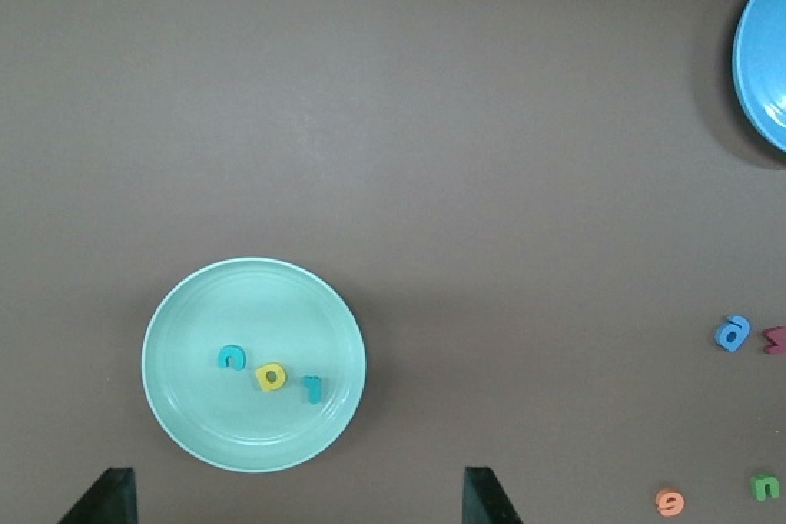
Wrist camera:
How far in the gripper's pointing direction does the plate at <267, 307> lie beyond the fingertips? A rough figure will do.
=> about 34 cm
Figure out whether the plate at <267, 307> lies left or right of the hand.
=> left
